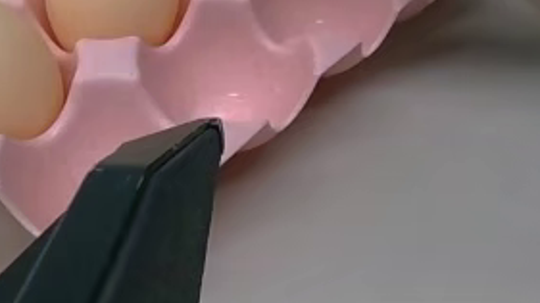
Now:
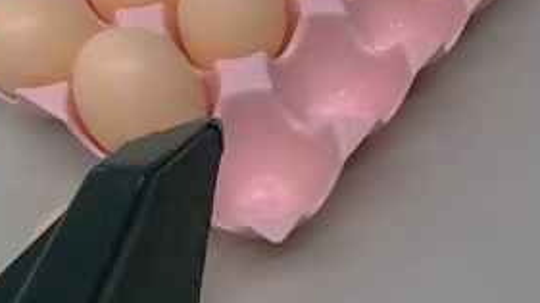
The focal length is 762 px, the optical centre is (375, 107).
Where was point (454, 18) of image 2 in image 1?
[379, 18]
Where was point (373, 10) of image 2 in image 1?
[287, 2]
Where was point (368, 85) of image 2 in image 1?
[265, 87]
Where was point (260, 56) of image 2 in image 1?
[131, 41]
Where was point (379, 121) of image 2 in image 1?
[270, 128]
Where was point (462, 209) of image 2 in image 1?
[360, 243]
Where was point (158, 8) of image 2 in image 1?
out of view
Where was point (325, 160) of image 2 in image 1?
hidden
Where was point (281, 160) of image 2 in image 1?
hidden
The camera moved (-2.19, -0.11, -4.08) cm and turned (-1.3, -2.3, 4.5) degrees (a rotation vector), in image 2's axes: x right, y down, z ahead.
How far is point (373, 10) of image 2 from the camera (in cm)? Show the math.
Match in image 1: (287, 2)
Lens distortion: small
With the camera's turn undone = (287, 2) rotated by (1.3, 2.3, -4.5) degrees = (309, -9)
Parallax in x = 309 - 373 = -64 px
Pixels from centre = 309 - 375 = -66 px
Depth = (focal length * move right - pixels from centre * move ahead) / parallax = (762 * (-2.19) - (-66) * (-4.08)) / (-64) = (-1668.78 - 269.28) / (-64) = -1938.06 / (-64) = 30.3 cm
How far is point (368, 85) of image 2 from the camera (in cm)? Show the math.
Match in image 1: (265, 87)
Lens distortion: small
With the camera's turn undone = (265, 87) rotated by (1.3, 2.3, -4.5) degrees = (294, 77)
Parallax in x = 294 - 368 = -74 px
Pixels from centre = 294 - 375 = -81 px
Depth = (focal length * move right - pixels from centre * move ahead) / parallax = (762 * (-2.19) - (-81) * (-4.08)) / (-74) = (-1668.78 - 330.48) / (-74) = -1999.26 / (-74) = 27.0 cm
